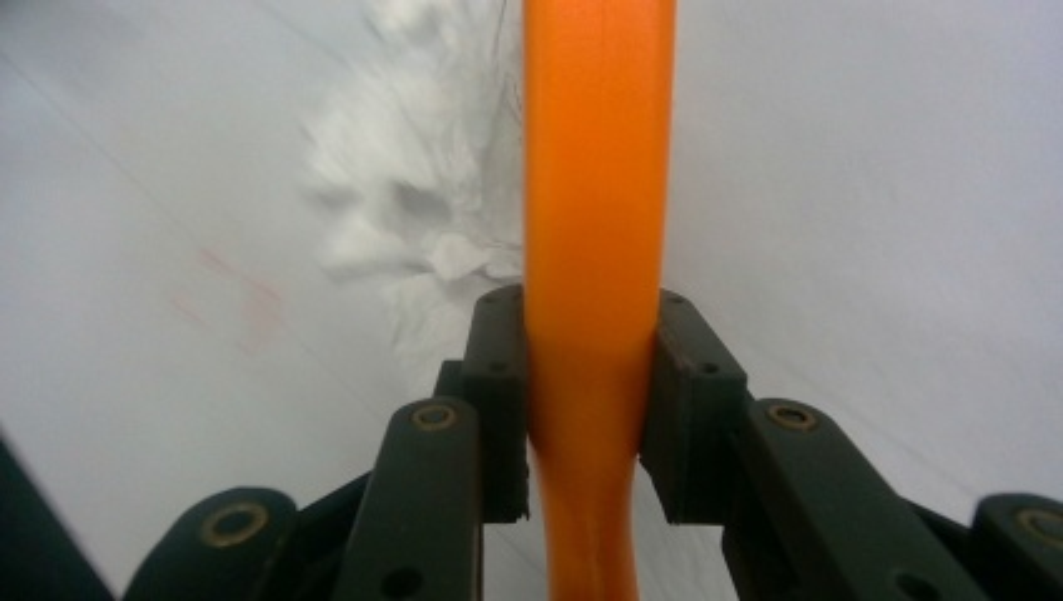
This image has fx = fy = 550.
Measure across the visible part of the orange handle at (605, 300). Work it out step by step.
Physical span: about 2.0 cm
Edge pixels: (527, 300), (655, 300)
Span in the image = 655 - 527 = 128 px
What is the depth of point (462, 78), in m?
0.199
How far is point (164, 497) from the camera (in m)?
0.190
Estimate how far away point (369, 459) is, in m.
0.176
